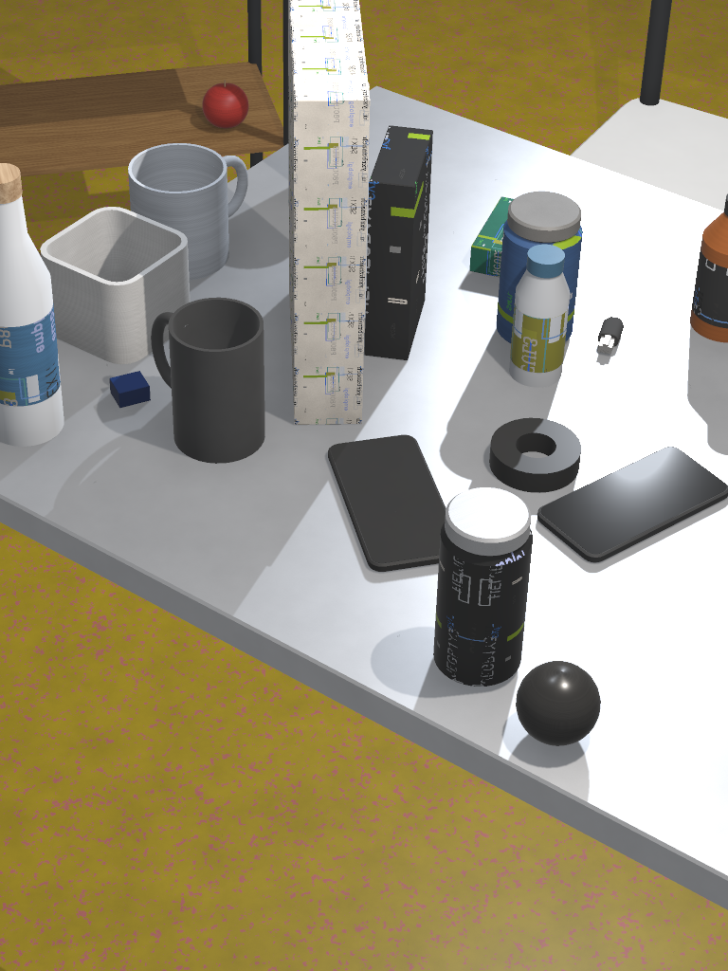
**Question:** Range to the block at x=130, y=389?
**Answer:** 1.63 metres.

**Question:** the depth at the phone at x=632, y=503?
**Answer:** 1.54 metres.

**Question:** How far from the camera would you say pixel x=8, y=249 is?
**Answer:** 1.49 metres.

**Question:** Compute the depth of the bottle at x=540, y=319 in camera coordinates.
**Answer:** 1.62 metres.

